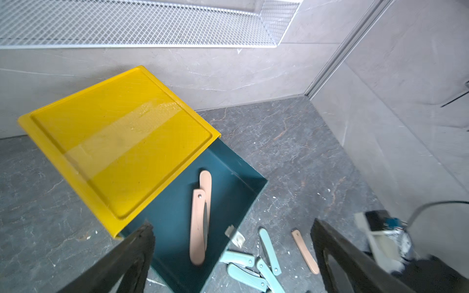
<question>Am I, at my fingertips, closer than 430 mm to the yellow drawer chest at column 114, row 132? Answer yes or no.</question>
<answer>Yes</answer>
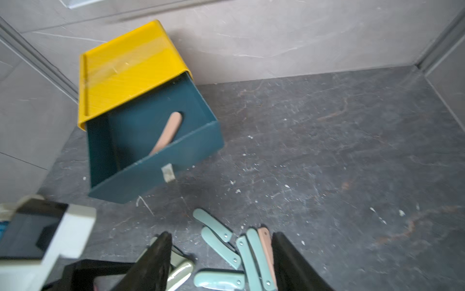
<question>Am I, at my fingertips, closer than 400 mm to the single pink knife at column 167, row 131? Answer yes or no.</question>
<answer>Yes</answer>
